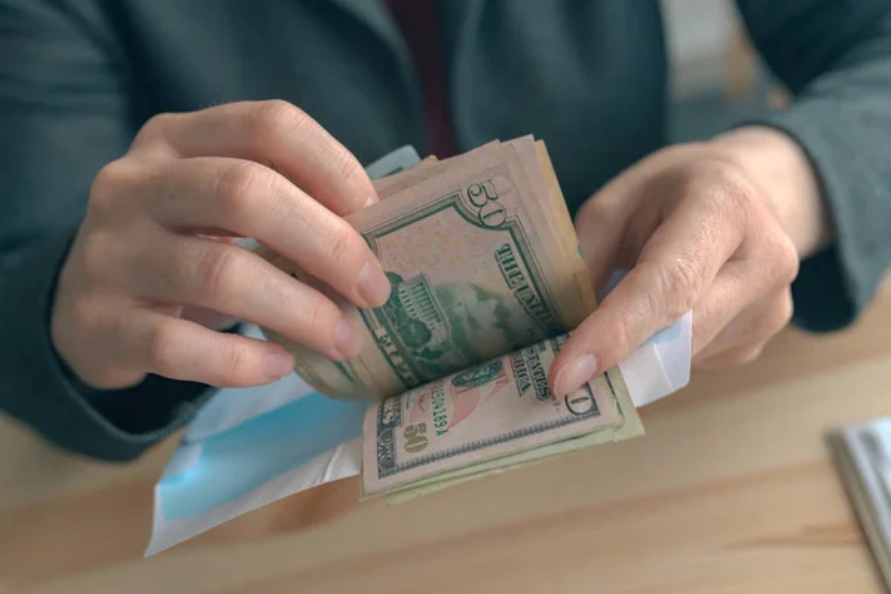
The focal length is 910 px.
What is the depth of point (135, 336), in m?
0.220
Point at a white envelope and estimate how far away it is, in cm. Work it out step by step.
Pixel: (315, 443)
Opposite edges: (155, 487), (689, 345)
Size in pixels = √((689 - 155)² + (487 - 345)²) = 553 px
Real size ≈ 14.3 cm
Distance = focal length × real size / size in pixels = 910 × 14.3 / 553 = 23.5 cm
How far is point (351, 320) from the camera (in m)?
0.219
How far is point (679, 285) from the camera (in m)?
0.199
